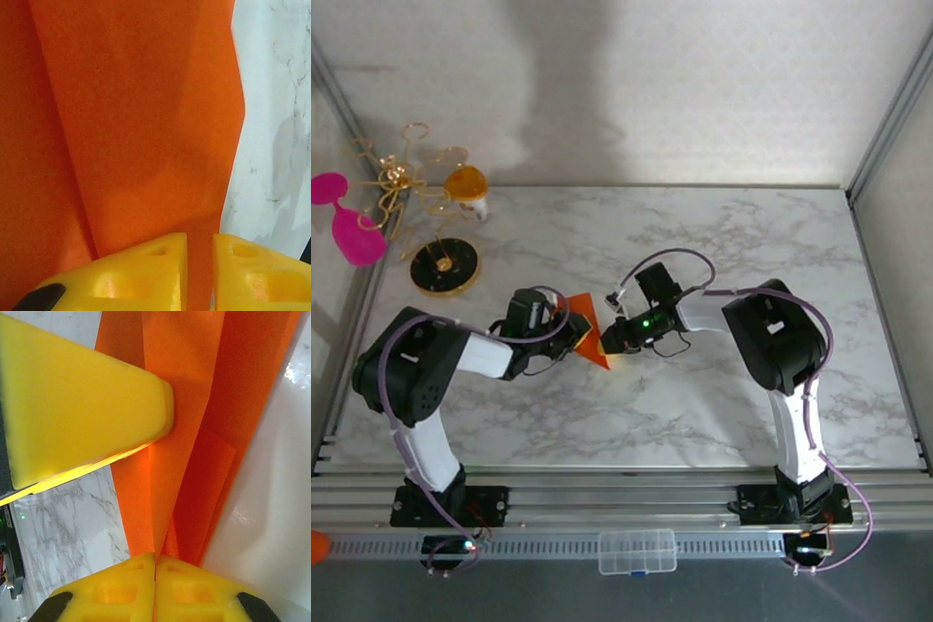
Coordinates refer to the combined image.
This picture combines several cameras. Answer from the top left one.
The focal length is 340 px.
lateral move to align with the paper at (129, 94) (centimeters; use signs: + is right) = -1.5
